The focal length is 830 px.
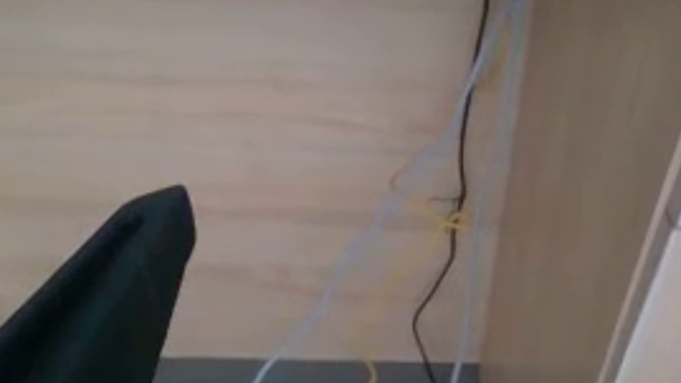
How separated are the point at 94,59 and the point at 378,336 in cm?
54.2

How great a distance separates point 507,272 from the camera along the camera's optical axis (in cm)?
90.2

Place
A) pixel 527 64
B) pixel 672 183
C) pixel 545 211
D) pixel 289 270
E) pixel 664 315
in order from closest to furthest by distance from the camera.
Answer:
pixel 672 183 → pixel 664 315 → pixel 545 211 → pixel 527 64 → pixel 289 270

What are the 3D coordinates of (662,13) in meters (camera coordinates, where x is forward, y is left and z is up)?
(0.401, -0.160, 0.088)

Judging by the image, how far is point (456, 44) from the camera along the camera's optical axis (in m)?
0.869

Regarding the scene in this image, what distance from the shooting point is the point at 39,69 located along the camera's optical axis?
953mm

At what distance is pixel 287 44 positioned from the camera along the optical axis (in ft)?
2.941

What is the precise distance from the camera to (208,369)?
1245mm

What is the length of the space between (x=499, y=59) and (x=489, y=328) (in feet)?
1.216

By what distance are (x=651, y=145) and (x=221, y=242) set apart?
0.767 m

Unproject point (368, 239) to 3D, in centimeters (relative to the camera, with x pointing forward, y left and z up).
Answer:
(107.9, -3.7, -6.4)

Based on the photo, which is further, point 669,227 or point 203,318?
point 203,318

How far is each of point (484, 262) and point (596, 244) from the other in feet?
1.792

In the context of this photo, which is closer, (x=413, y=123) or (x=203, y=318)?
(x=413, y=123)

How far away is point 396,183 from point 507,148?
6.07 inches

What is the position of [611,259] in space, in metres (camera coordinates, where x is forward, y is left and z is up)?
(0.478, -0.161, -0.041)

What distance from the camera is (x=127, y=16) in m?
0.897

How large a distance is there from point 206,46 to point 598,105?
50.2cm

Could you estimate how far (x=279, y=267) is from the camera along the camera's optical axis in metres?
1.130

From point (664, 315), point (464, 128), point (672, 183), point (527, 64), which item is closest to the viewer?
point (672, 183)

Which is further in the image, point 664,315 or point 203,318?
point 203,318

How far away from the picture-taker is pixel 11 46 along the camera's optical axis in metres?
0.937

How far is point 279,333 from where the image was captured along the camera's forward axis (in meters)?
1.224
